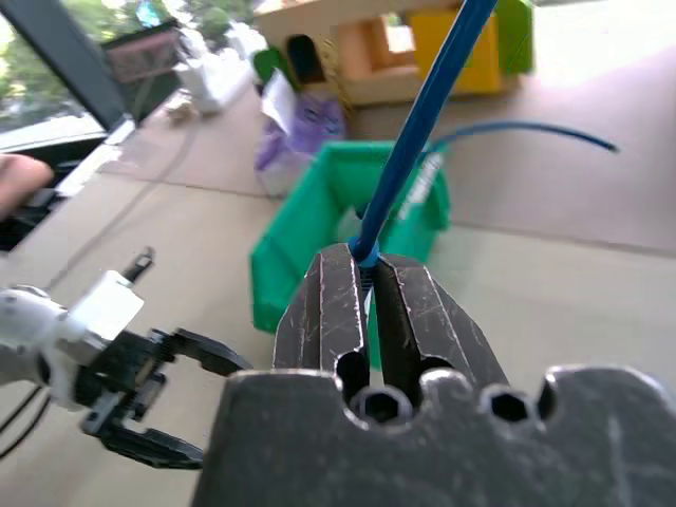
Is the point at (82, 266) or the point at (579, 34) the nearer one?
The point at (579, 34)

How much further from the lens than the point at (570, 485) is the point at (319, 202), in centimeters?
36.7 centimetres

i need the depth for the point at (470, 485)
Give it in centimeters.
4.0 centimetres

